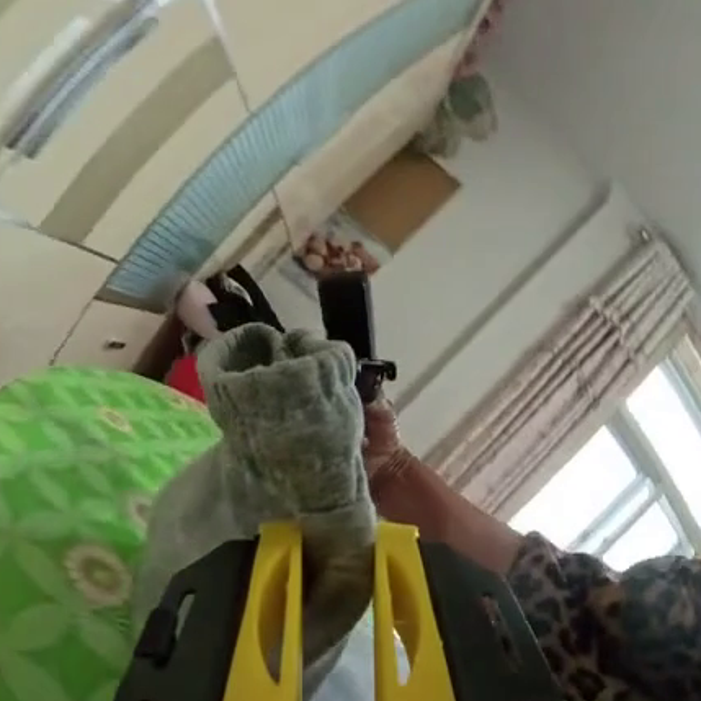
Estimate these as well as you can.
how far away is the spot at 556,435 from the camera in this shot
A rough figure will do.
2.83m.
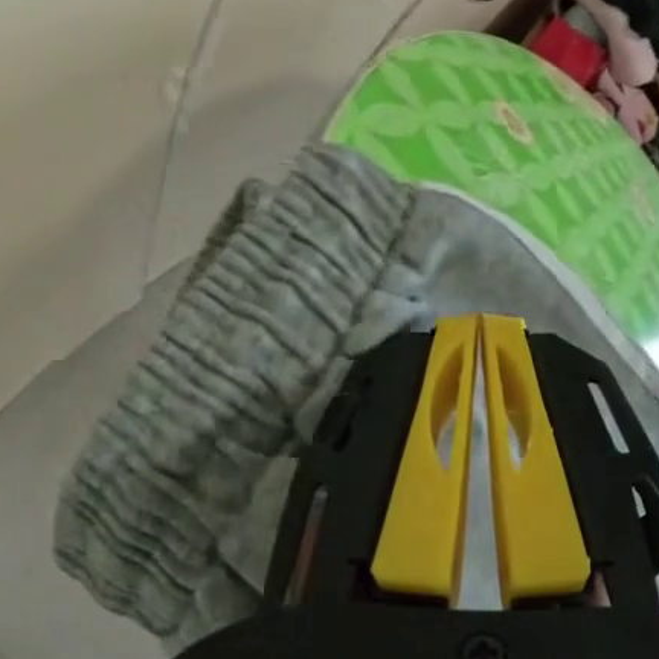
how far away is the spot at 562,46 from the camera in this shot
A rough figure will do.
1.03m.
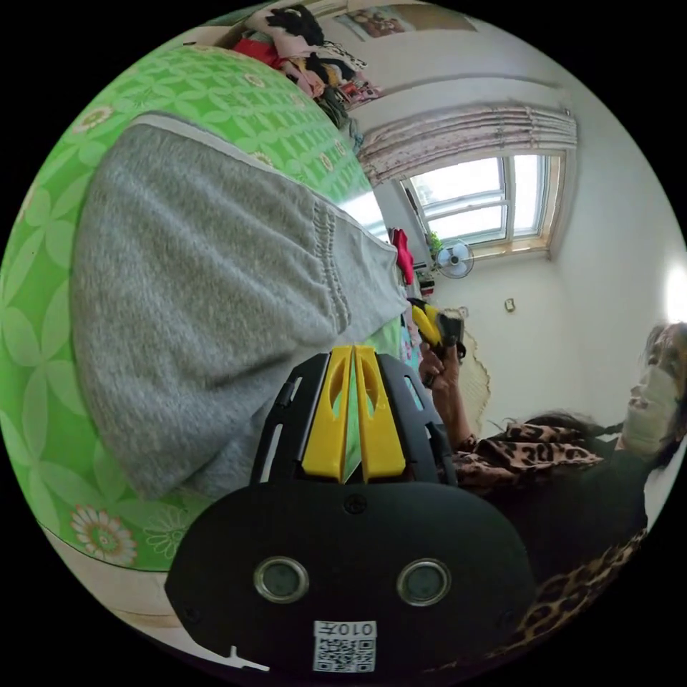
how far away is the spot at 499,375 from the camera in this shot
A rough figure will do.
2.63m.
